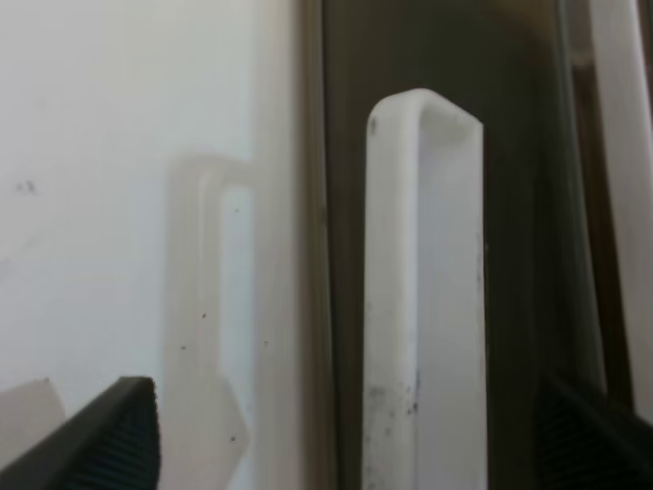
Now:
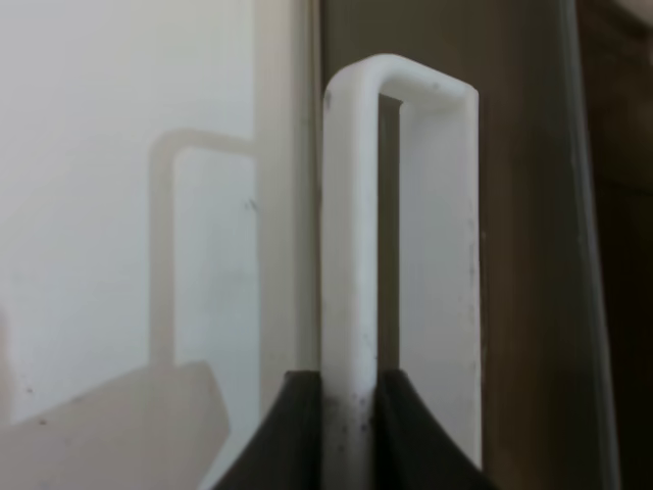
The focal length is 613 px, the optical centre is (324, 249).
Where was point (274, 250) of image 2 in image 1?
[59, 244]
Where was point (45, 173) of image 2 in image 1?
out of view
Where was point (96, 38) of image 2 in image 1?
out of view
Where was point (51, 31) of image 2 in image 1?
out of view
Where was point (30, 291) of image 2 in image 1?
out of view
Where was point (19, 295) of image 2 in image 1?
out of view
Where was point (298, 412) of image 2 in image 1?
on the gripper
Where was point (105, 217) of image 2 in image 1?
out of view
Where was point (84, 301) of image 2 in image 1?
out of view
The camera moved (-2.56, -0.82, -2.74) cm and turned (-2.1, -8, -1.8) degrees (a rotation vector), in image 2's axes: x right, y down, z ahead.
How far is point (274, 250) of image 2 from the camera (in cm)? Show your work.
Same point in image 1: (59, 244)
Lens distortion: small
Without the rotation = (59, 244) rotated by (2.1, 8, 1.8) degrees = (156, 216)
Disparity in x = 156 - 274 = -118 px
Pixels from centre = 156 - 324 = -168 px
Depth = (focal length * move right - pixels from centre * move ahead) / disparity = (613 * (-2.56) - (-168) * (-2.74)) / (-118) = (-1569.28 - 460.32) / (-118) = -2029.6 / (-118) = 17.2 cm
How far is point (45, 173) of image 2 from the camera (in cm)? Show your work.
Same point in image 1: out of view, so can't triangulate
Depth ≈ 13.8 cm
